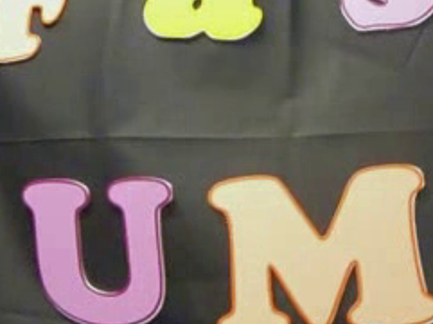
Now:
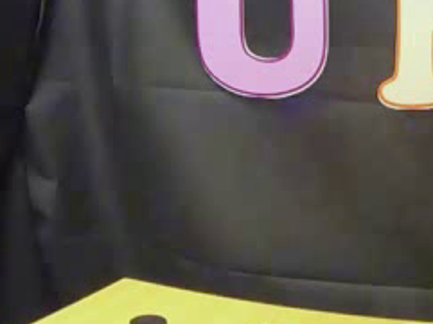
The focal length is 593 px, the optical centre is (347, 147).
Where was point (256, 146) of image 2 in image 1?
out of view
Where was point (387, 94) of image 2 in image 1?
out of view
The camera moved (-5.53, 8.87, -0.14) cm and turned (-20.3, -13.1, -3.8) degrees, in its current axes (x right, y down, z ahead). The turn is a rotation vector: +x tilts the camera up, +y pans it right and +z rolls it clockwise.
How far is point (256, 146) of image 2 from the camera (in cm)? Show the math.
Same point in image 1: out of view, so can't triangulate
Estimated depth ≈ 101.2 cm
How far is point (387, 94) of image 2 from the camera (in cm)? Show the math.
Same point in image 1: out of view, so can't triangulate
Estimated depth ≈ 96.3 cm
